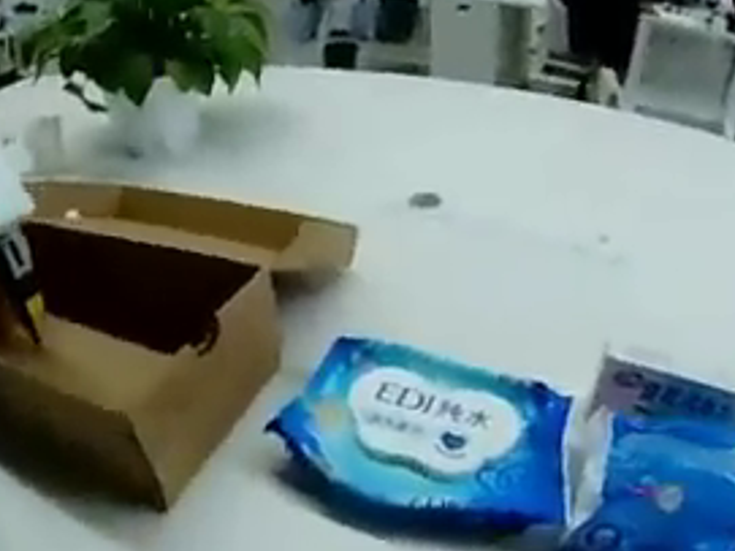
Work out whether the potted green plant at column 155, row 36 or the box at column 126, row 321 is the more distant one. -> the potted green plant
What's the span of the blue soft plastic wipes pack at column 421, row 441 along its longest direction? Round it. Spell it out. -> seven inches
